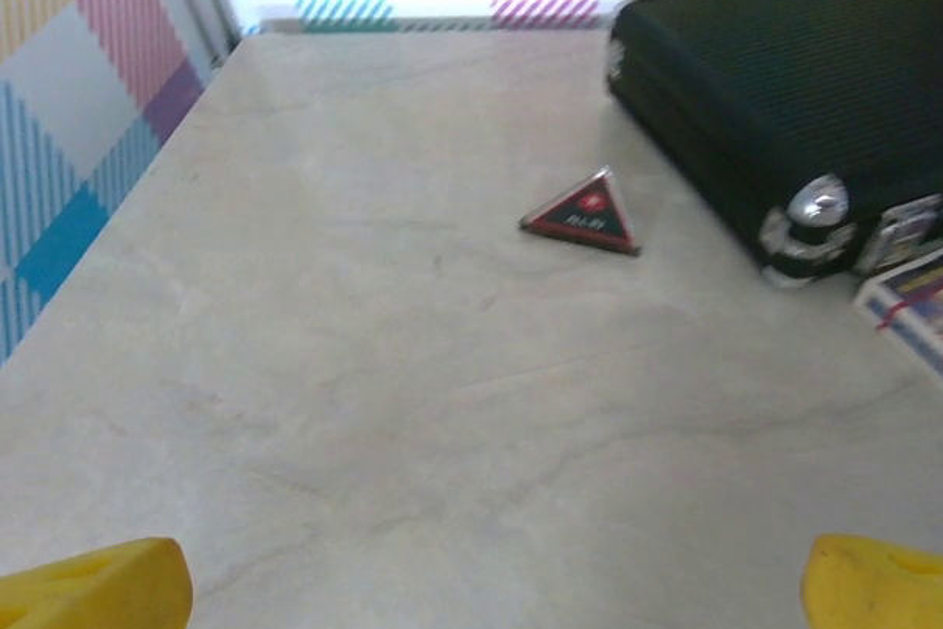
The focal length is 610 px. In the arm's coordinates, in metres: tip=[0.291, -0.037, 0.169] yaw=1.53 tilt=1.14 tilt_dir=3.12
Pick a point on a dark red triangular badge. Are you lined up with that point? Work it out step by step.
Dark red triangular badge: pixel (585, 215)
Where the gripper would land if it went straight down: below the picture
Gap right in the picture: about 0.049 m
Gap up in the picture: about 0.239 m
Picture right, in the arm's axes = (cos(yaw), sin(yaw)) = (cos(1.53), sin(1.53)) = (0.041, 0.999)
Picture up, in the arm's axes = (-sin(yaw), cos(yaw)) = (-0.999, 0.041)
Move = gap right * picture right + gap up * picture up = 0.049 * (0.041, 0.999) + 0.239 * (-0.999, 0.041) = (-0.237, 0.059) m
New position = tip + move = (0.291, -0.037) + (-0.237, 0.059) = (0.054, 0.022) m
Length of the move = sqrt((-0.237)^2 + 0.059^2) = 0.244 m
Lined up (within 0.02 m)? 0.244 >= 0.02, so no
